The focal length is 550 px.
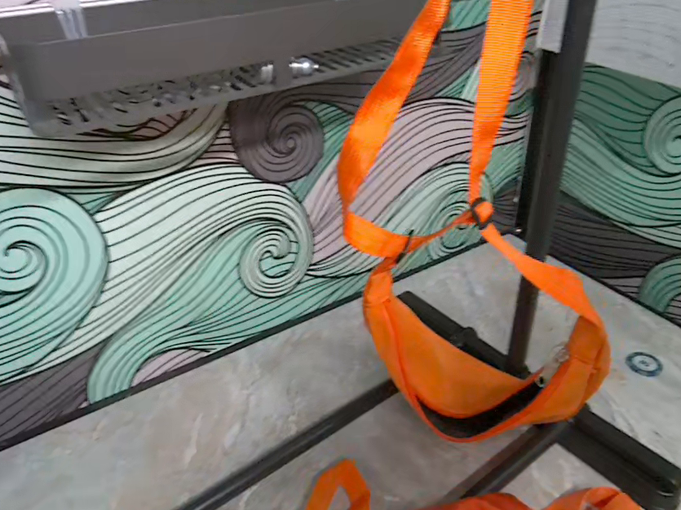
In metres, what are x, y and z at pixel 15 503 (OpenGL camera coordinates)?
(-0.327, -0.236, -0.538)

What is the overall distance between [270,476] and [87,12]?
0.438 metres

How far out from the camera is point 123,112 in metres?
0.430

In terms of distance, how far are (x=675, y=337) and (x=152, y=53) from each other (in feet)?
2.251

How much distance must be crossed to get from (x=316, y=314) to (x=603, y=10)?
522 mm

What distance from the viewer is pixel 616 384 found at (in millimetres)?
639

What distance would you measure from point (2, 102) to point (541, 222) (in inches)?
20.15

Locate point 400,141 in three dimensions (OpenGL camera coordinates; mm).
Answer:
(86, 146, -796)

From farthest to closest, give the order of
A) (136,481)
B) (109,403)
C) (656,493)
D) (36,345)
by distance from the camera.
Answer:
(109,403) → (36,345) → (136,481) → (656,493)

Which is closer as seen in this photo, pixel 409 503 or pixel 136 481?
pixel 409 503

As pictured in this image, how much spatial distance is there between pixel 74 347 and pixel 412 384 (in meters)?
0.400

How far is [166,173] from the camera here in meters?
0.635

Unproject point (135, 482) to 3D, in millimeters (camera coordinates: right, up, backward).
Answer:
(-211, -222, -552)

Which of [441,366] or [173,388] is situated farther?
[173,388]

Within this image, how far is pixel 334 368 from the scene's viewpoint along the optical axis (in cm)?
68.2

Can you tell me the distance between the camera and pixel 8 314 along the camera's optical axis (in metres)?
0.593

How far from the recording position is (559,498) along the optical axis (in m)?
0.512

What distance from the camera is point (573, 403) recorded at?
0.469 m

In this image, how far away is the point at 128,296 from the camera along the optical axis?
660mm

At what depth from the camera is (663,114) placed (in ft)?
2.475

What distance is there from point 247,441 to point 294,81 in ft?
1.160

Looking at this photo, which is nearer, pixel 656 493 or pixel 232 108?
pixel 656 493

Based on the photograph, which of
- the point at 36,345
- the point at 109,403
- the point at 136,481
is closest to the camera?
the point at 136,481
